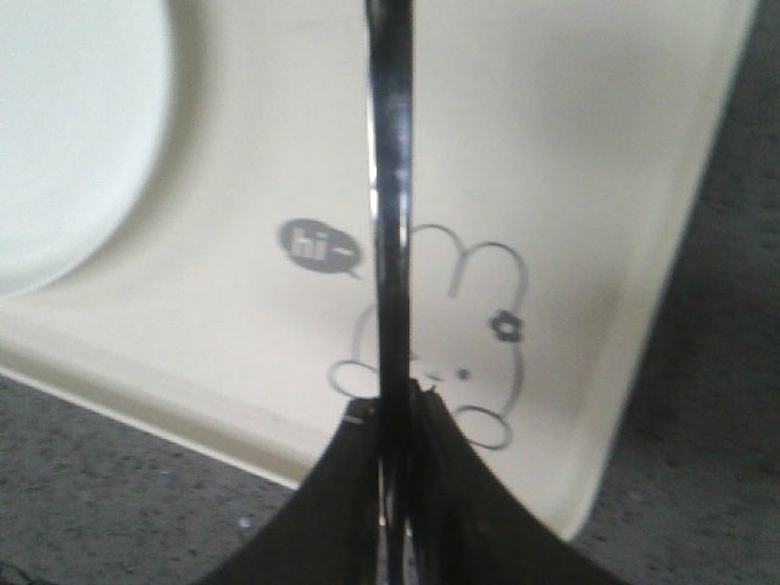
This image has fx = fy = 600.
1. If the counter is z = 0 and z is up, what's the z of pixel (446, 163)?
It's 0.0 centimetres up.
